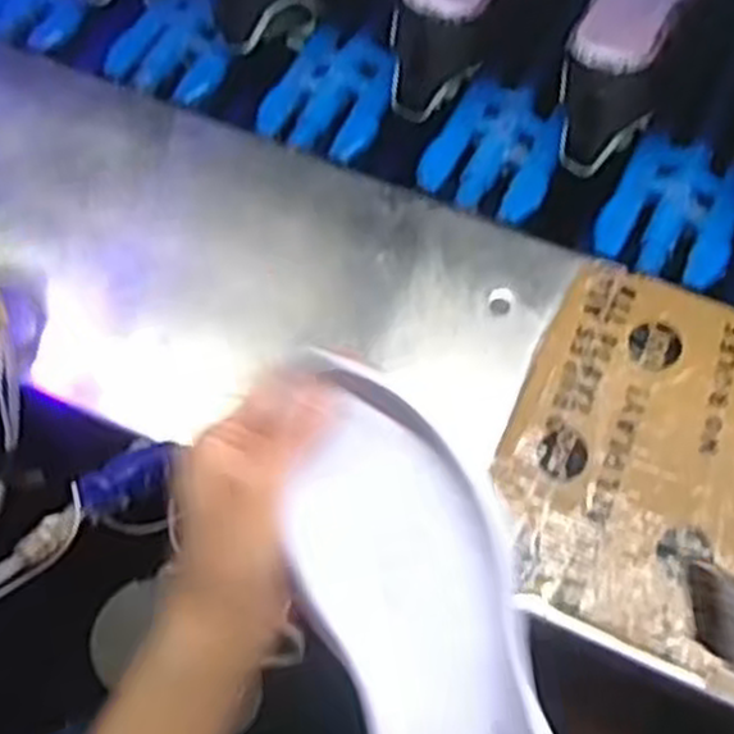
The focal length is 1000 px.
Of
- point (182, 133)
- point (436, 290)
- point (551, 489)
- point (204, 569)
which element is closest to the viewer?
point (204, 569)

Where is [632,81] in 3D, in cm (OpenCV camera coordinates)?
(17.8, -19.0, 65.8)

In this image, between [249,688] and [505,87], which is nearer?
[249,688]

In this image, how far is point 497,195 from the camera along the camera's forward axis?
73.2 cm

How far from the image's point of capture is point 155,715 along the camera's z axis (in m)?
0.41

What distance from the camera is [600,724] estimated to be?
2.375ft

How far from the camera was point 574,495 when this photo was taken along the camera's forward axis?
22.97 inches

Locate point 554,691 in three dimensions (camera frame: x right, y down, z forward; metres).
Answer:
(0.142, 0.243, 0.736)

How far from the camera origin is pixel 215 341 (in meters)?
0.69

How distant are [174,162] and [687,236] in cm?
37.0

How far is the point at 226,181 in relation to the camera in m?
0.72

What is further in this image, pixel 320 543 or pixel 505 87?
pixel 505 87

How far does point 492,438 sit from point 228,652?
0.803 feet

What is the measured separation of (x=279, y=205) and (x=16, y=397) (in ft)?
0.71

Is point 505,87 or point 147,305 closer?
point 147,305

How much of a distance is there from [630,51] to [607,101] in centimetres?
3.5

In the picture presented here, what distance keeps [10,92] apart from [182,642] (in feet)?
1.70

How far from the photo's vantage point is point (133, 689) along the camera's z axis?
1.337 feet

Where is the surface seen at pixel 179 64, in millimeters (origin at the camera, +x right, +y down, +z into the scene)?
(-147, -241, 813)

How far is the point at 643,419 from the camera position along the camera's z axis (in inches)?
23.58

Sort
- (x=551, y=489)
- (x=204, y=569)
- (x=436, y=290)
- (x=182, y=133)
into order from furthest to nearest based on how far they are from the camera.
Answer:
(x=182, y=133) → (x=436, y=290) → (x=551, y=489) → (x=204, y=569)

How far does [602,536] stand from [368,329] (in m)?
0.21

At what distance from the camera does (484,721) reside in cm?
41.4
